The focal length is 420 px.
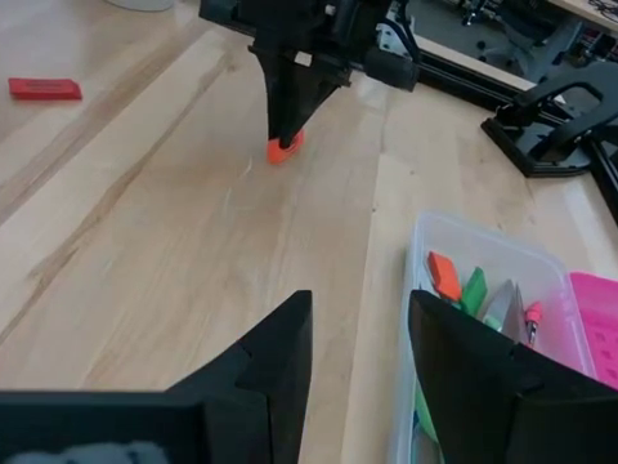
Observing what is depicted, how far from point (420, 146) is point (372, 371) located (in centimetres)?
28.9

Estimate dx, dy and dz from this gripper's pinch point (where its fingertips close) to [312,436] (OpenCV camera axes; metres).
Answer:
(-0.012, 0.092, 0.118)

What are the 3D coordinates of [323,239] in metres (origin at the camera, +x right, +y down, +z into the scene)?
(0.012, 0.006, 0.329)

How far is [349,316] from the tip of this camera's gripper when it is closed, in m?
0.183

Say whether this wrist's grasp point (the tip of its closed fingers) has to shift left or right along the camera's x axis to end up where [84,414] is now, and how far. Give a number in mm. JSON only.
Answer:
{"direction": "left", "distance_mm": 32}

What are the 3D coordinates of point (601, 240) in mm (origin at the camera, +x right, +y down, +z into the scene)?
(323, 9, 448)

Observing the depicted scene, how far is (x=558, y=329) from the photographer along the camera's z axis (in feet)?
0.999

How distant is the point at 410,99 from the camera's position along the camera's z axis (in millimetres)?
540

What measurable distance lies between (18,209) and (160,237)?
0.089 meters

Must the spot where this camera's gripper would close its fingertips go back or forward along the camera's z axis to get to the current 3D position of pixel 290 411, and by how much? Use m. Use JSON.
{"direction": "back", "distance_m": 0.035}

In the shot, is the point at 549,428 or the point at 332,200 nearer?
the point at 549,428

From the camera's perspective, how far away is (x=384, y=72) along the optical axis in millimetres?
293

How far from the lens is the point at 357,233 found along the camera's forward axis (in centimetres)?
34.3

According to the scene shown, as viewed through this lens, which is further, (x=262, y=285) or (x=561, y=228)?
(x=561, y=228)

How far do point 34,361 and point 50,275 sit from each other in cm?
5.4

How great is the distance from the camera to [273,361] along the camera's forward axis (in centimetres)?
6.7

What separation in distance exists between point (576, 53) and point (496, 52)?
27.09 inches

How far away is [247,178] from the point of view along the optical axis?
0.350 meters

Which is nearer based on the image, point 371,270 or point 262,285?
point 262,285

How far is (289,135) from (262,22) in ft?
0.289

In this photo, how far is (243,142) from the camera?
0.382 m

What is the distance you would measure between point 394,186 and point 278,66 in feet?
0.511

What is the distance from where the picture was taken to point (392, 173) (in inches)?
16.37

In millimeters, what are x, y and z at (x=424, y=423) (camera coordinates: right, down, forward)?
(58, 96, 206)

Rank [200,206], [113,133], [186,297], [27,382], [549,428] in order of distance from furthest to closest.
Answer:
[113,133] → [200,206] → [186,297] → [27,382] → [549,428]

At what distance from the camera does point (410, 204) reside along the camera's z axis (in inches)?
15.38

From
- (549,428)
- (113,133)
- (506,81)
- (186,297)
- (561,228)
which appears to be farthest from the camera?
(506,81)
